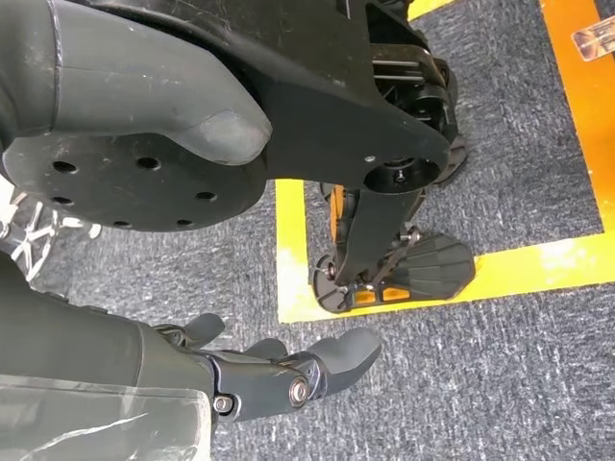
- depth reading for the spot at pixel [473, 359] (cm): 57.6
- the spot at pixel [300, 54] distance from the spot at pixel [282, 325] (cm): 59.5
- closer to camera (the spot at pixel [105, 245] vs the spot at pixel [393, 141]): spot at pixel [393, 141]
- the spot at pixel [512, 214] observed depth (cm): 61.4
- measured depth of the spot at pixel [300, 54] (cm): 18.6
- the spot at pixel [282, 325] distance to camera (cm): 72.6
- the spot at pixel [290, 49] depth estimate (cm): 18.2
